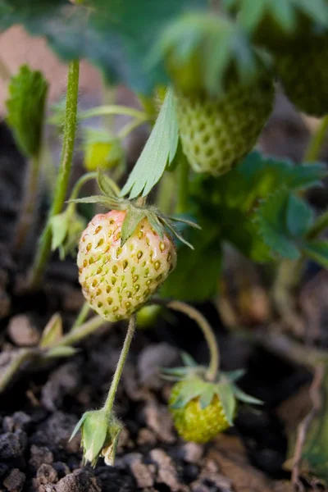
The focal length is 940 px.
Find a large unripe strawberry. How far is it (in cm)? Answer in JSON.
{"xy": [122, 265], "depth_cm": 22.4}
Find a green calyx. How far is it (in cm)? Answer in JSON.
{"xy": [134, 211], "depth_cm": 22.6}
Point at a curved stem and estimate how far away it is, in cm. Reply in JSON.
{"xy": [62, 173], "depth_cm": 25.6}
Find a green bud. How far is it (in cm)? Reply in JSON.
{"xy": [66, 230], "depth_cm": 26.4}
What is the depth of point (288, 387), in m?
0.332
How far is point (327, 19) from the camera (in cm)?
18.1
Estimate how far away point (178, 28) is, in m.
0.180
